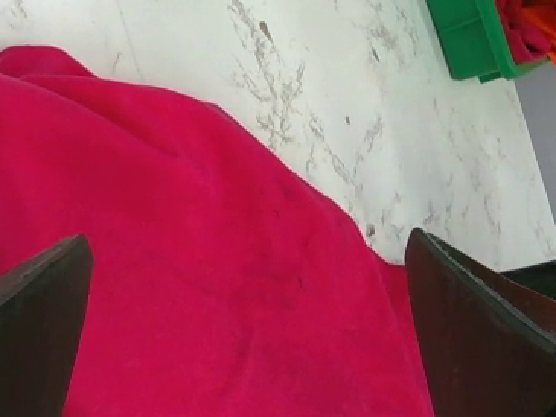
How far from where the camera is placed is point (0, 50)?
0.263 metres

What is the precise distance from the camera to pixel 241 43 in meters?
0.376

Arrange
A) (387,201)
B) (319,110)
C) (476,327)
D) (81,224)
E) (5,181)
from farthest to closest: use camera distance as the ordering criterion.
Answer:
(387,201), (319,110), (81,224), (5,181), (476,327)

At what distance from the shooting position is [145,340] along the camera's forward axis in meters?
0.257

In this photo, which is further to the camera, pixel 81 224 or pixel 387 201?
pixel 387 201

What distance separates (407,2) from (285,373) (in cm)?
37.3

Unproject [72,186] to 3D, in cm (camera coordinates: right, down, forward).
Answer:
(-8.2, -0.9, 23.4)

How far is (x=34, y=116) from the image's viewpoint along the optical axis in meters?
0.218

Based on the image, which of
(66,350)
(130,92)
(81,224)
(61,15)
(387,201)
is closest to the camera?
(66,350)

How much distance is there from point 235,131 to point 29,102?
0.118 metres

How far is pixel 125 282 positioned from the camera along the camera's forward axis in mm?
255

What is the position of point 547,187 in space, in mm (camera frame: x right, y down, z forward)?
(338, -26, 761)

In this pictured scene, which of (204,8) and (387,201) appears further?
(387,201)

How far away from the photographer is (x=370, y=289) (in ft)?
1.252

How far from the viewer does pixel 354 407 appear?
345mm

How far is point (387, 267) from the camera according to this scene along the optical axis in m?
0.421

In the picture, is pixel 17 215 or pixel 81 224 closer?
pixel 17 215

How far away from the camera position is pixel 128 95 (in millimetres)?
263

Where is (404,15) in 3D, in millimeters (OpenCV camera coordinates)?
(113, -173, 532)

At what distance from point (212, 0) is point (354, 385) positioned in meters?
0.247

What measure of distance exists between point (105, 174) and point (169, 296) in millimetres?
64

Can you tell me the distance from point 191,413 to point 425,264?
167 millimetres

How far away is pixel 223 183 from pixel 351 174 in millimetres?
156
